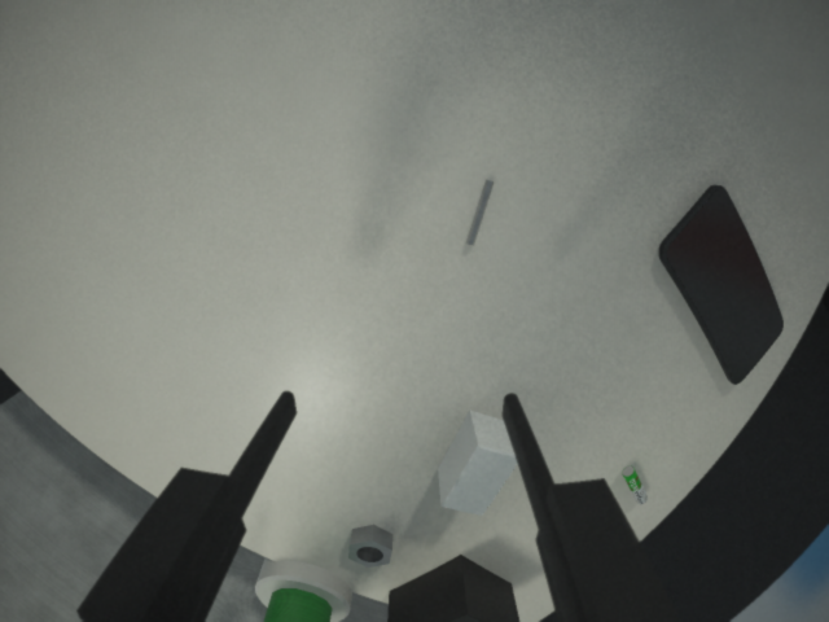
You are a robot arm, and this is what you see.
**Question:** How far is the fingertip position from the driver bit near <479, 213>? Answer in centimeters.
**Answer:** I'd put it at 10.8 centimeters.

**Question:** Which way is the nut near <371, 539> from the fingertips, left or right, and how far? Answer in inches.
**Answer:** 1.0 inches to the left, more or less.

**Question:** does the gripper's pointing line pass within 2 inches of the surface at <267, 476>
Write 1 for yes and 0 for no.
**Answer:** 0

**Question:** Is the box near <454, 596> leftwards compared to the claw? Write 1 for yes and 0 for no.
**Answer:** 0

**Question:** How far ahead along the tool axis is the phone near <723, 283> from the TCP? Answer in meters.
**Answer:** I'd say 0.070 meters.

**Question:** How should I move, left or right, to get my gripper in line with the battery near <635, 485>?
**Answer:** Confirmed: right.

